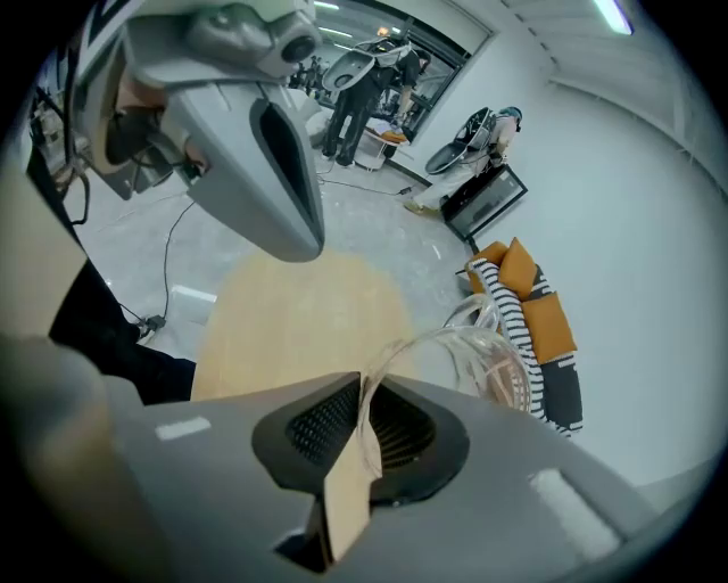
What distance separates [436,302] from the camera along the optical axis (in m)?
1.258

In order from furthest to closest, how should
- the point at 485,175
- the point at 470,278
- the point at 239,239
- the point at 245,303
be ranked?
the point at 485,175 → the point at 470,278 → the point at 239,239 → the point at 245,303

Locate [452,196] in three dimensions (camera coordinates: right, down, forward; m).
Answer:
(1.204, -1.299, 2.093)

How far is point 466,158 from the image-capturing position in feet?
4.185

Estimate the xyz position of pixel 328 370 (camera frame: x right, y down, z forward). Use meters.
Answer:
(-0.080, 0.171, 0.333)

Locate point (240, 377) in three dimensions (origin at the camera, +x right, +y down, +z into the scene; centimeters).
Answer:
(-23.3, 16.4, 25.5)

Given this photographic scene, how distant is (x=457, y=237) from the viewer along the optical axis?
6.653ft

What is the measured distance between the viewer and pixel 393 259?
1284 millimetres

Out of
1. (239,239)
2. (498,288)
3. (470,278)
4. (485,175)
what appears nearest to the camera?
(239,239)

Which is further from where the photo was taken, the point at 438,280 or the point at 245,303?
the point at 438,280

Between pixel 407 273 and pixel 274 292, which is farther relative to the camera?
pixel 407 273

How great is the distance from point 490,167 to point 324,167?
178.1 cm

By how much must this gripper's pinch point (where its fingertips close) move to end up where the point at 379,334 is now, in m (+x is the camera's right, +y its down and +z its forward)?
(0.040, 0.062, 0.319)

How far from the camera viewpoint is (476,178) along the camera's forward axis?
1710 mm

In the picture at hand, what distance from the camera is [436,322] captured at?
1160 millimetres

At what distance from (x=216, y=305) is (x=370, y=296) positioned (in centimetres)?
36.8

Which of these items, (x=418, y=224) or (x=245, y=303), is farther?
(x=418, y=224)

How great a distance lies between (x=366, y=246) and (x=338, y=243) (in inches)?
8.53

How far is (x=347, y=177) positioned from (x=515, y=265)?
175.2cm

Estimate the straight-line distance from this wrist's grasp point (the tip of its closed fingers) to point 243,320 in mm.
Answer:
313

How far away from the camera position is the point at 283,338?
326 millimetres

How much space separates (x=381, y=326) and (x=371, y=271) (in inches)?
6.58

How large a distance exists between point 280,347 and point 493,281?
1418 mm

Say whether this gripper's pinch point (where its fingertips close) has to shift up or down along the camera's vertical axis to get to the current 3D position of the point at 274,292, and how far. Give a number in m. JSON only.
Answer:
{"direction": "up", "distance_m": 0.046}

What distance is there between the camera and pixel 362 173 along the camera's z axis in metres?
1.757

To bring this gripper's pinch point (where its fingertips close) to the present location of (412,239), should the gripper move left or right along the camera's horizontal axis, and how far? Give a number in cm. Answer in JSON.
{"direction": "right", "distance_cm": 43.1}

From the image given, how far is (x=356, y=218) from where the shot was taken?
132.7cm
